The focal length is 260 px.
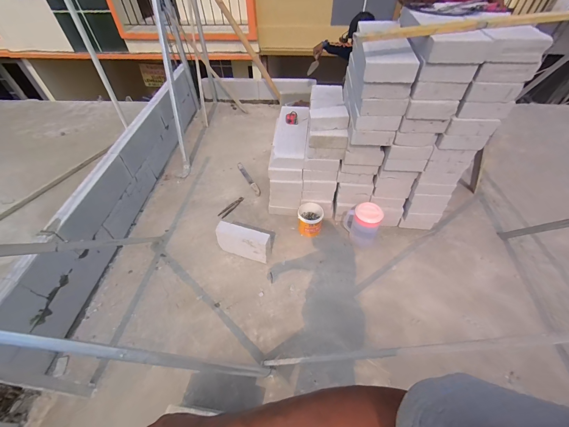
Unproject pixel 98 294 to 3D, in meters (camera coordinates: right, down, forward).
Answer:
(-1.028, 0.449, 1.438)

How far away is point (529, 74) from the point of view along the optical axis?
101.0 centimetres

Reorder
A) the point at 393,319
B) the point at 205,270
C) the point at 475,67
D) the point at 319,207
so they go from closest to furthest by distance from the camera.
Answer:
the point at 475,67 → the point at 393,319 → the point at 205,270 → the point at 319,207

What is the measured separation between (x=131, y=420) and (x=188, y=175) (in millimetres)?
1562

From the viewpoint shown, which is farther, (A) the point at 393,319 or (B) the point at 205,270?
(B) the point at 205,270

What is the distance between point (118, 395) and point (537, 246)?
248.8 cm

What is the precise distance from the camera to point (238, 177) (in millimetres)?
2083

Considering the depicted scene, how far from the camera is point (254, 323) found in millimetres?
1331

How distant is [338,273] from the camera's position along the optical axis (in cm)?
151.1

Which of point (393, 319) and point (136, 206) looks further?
point (136, 206)

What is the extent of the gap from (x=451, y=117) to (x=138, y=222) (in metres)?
1.917

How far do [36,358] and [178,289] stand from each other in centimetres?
61.7

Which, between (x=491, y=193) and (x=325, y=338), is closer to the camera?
(x=325, y=338)

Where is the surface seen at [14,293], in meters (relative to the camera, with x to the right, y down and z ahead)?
(-1.062, 0.316, 1.024)

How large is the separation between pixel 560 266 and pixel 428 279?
80.4 cm

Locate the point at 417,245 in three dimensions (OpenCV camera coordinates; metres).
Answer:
(0.831, 0.203, 1.628)

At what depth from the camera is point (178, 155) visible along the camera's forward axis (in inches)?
90.15

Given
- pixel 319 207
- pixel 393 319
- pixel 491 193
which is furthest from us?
pixel 491 193

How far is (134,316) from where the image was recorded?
4.489 feet

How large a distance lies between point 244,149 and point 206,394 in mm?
1830

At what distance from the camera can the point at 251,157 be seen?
226.7cm

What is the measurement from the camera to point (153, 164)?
79.01 inches

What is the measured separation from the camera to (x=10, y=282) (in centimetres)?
103.6
